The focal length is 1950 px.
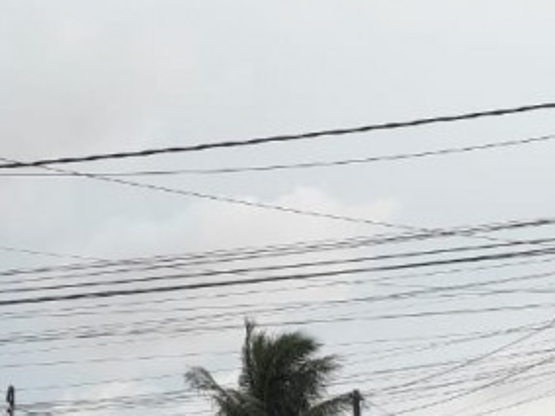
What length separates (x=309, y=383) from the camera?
45746mm

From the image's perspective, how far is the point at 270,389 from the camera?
149 feet

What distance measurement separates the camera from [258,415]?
148ft

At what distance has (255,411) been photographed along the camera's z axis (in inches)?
1768

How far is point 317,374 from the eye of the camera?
1803 inches

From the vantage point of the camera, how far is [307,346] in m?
45.9
